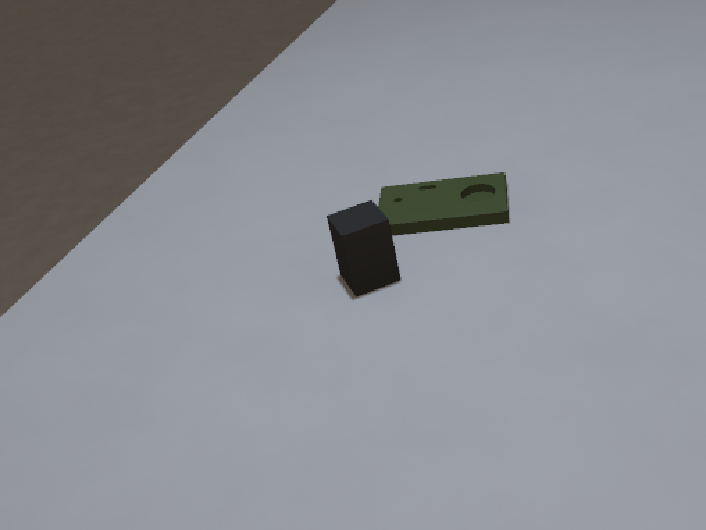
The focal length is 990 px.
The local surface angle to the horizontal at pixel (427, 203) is 0°.
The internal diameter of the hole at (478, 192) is 0.023 meters.
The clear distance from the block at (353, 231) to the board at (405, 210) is 0.026 meters.
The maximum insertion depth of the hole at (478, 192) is 0.006 meters.
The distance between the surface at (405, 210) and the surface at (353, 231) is 0.084 meters.
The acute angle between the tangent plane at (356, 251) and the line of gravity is 0°.
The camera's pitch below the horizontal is 32°.
